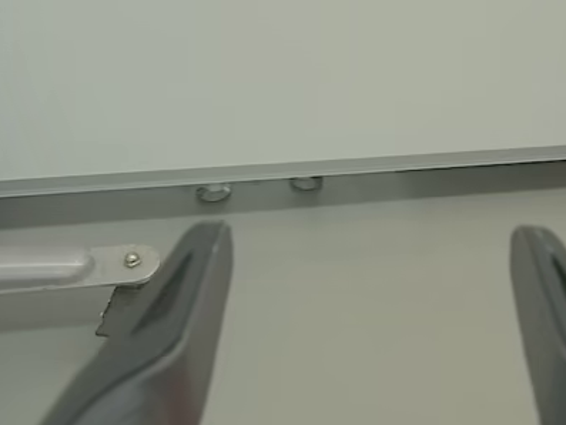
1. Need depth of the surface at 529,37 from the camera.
It's roughly 65.5 centimeters from the lens.
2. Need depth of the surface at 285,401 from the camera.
It's roughly 60.4 centimeters from the lens.
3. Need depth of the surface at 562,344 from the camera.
It's roughly 8.5 centimeters from the lens.
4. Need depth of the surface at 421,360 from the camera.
It's roughly 63.3 centimeters from the lens.
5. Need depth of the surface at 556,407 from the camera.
It's roughly 8.7 centimeters from the lens.
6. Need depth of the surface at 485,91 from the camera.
It's roughly 69.3 centimeters from the lens.
